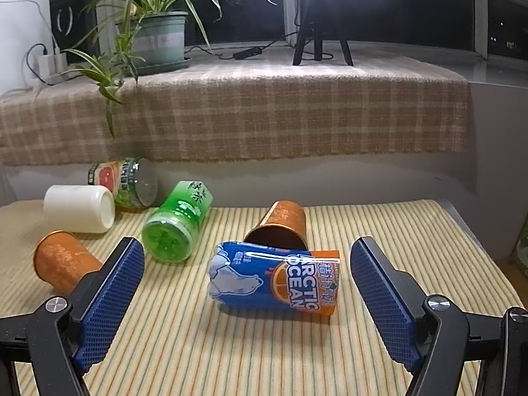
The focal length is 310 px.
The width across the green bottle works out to 56 mm.
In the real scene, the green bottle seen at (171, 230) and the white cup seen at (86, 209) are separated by 147 mm, point to point.
